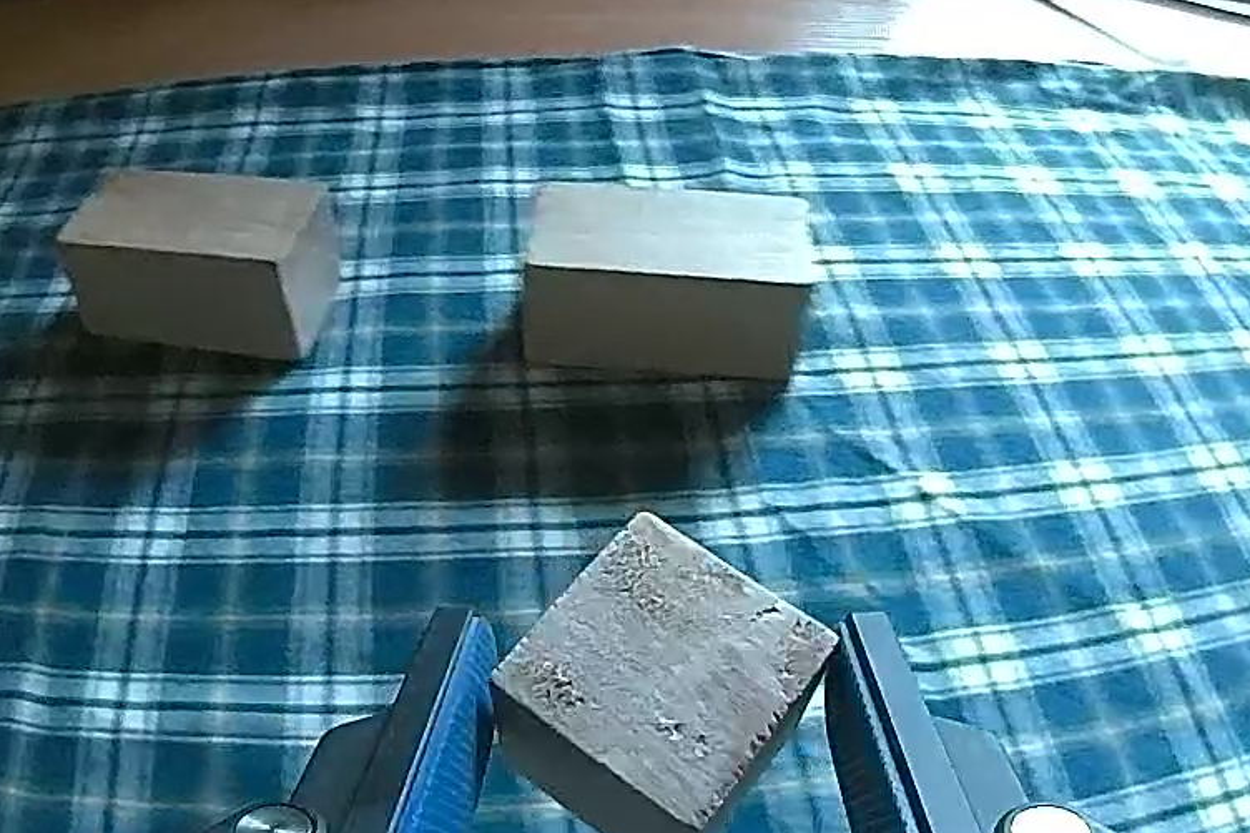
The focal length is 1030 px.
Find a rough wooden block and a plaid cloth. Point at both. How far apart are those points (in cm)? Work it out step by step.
Rough wooden block: at (647, 699), depth ≈ 10.9 cm
Plaid cloth: at (1229, 474), depth ≈ 21.1 cm
Difference in the image plane ≈ 13.6 cm
Depth difference = 21.1 − 10.9 = 10.2 cm
Distance = √(difference in the image plane² + depth difference²) = √(13.6² + 10.2²) = 17.0 cm
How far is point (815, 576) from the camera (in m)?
0.189
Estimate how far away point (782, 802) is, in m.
0.156
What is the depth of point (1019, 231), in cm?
27.3
